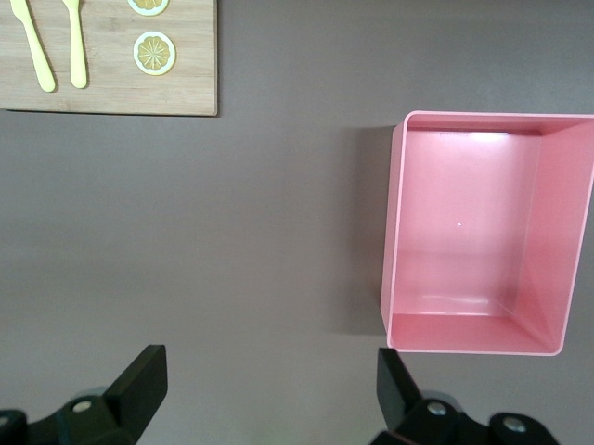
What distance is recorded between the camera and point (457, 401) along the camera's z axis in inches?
24.18

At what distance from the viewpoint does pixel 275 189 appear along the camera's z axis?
553 mm

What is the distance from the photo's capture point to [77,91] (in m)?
0.524

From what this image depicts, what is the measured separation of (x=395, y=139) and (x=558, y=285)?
29.8 centimetres

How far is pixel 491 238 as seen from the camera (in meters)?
0.554

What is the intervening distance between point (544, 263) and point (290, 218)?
1.236ft

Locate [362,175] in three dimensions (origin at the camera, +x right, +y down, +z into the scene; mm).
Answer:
(95, -73, 545)

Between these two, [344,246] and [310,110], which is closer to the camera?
[310,110]

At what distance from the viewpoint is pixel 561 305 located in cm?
47.8

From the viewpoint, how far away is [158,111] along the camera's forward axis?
0.528 meters

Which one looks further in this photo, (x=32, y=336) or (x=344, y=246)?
(x=32, y=336)

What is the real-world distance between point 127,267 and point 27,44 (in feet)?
1.162

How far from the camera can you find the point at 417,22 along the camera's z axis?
0.499 metres

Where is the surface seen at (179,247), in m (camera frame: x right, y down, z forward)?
(-0.193, 0.039, 0.577)

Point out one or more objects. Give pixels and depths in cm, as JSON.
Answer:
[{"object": "bin", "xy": [396, 232], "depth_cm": 45.7}]

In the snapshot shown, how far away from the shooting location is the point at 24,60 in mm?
516

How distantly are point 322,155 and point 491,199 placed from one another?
0.265 metres

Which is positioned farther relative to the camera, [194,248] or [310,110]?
[194,248]
